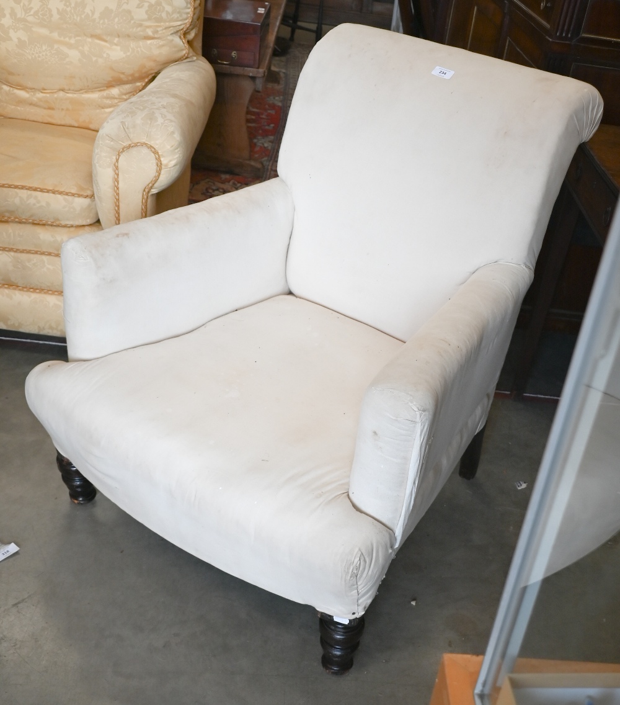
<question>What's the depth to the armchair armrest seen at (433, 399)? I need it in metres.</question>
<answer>1.67 meters.</answer>
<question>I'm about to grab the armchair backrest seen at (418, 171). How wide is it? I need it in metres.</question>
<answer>0.64 meters.</answer>
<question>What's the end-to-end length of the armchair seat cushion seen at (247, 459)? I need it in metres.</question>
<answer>0.67 meters.</answer>
